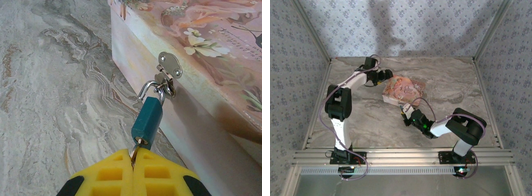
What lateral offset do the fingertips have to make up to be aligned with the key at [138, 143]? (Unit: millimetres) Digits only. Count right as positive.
3

